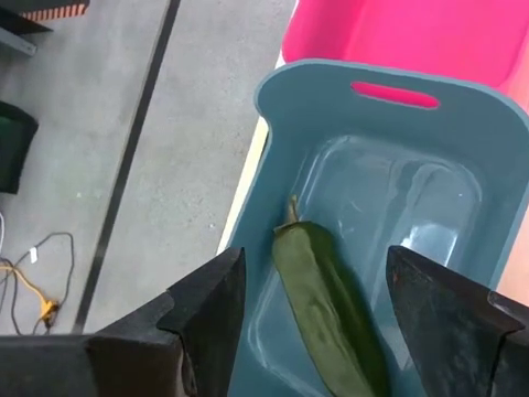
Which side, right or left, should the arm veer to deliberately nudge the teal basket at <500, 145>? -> Right.
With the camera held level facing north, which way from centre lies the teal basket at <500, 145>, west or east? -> East.
